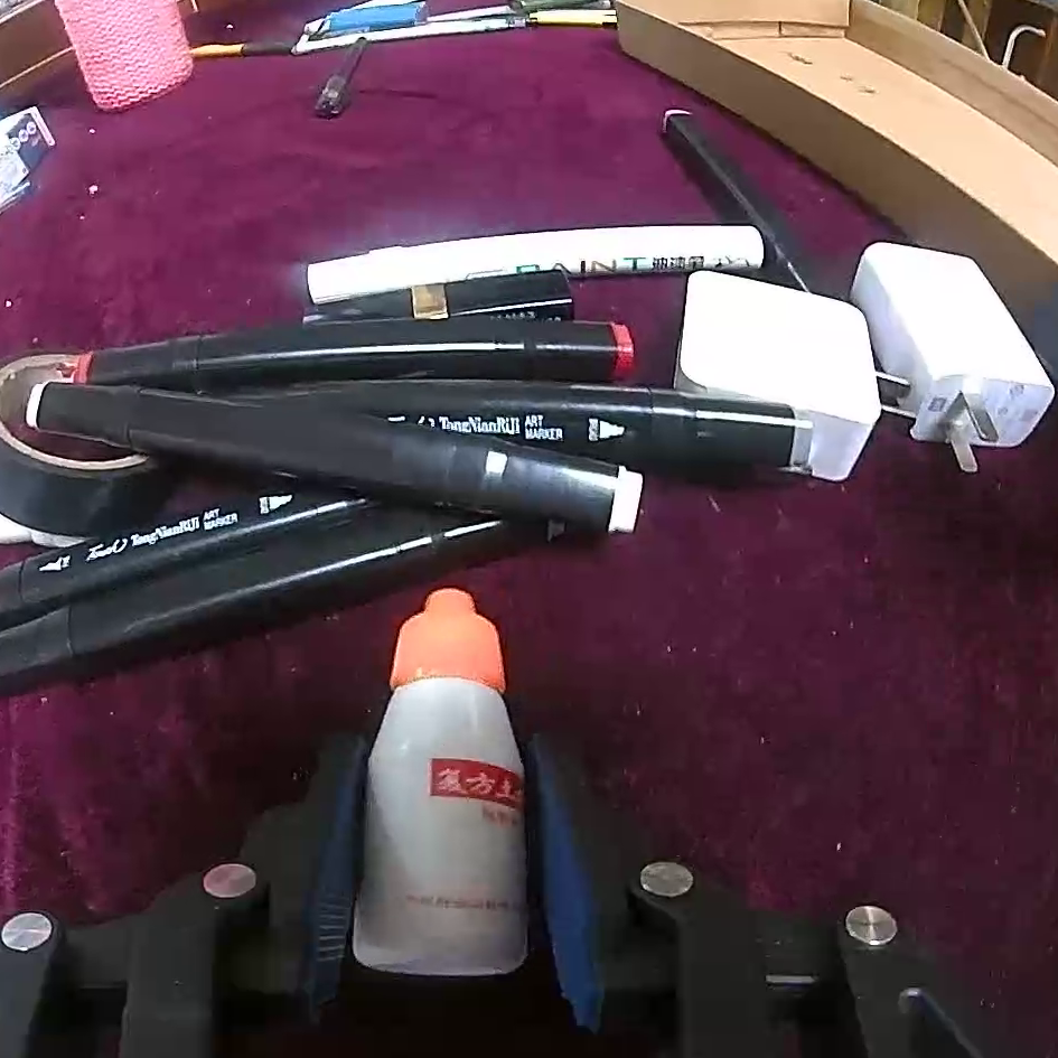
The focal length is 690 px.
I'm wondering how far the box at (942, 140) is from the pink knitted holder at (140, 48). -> 487 millimeters
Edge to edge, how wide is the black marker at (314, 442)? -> 15 millimeters
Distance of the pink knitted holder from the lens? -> 332 millimeters
